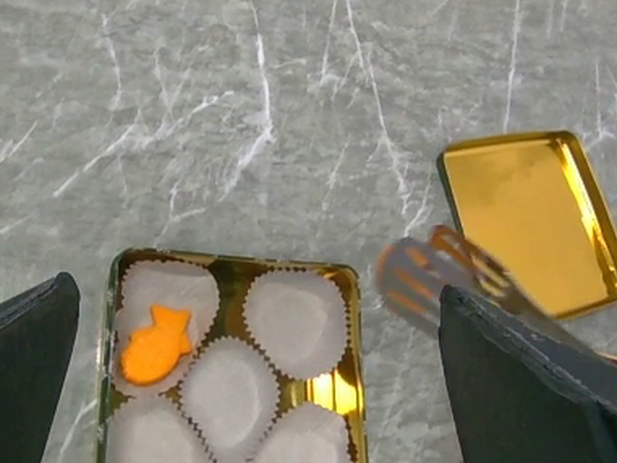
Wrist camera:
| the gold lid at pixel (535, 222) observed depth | 23.8 inches. |
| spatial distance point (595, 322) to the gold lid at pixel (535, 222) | 4.2 inches. |
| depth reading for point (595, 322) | 23.6 inches. |
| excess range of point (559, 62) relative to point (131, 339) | 11.1 inches. |
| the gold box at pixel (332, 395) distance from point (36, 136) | 11.0 inches. |
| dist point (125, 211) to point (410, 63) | 12.2 inches. |
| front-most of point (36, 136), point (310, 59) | Point (36, 136). |
